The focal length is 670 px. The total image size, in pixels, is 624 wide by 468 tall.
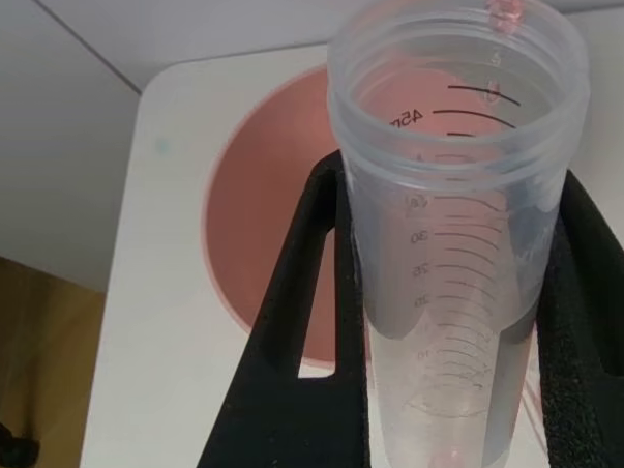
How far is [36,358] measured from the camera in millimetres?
1403

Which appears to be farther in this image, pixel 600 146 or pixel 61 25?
pixel 61 25

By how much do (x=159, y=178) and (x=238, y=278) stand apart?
146mm

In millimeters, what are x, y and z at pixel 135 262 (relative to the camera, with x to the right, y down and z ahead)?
(-109, 17, 433)

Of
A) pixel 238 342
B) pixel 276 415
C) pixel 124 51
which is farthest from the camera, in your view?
pixel 124 51

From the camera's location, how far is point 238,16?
39.9 centimetres

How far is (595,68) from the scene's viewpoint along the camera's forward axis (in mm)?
358

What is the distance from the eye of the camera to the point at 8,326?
4.754 feet

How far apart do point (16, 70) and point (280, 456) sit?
1.524 feet

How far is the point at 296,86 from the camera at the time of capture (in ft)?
1.08

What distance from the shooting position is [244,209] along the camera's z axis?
34.2cm

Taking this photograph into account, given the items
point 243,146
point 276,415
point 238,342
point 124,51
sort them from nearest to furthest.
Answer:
point 276,415
point 243,146
point 238,342
point 124,51

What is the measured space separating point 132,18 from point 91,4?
24mm

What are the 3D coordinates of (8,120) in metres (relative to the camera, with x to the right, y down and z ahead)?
(-0.235, -0.090, 0.545)

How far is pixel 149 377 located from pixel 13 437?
3.469 ft

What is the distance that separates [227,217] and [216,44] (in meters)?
0.15

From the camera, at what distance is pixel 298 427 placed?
0.07 m

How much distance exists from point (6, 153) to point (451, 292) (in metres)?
0.59

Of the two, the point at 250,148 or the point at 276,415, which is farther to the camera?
the point at 250,148

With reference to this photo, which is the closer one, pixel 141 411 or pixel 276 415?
pixel 276 415

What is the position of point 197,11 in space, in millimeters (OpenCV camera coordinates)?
(-67, -131, 396)

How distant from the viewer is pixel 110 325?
0.42 metres

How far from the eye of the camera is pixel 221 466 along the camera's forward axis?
7.2 cm
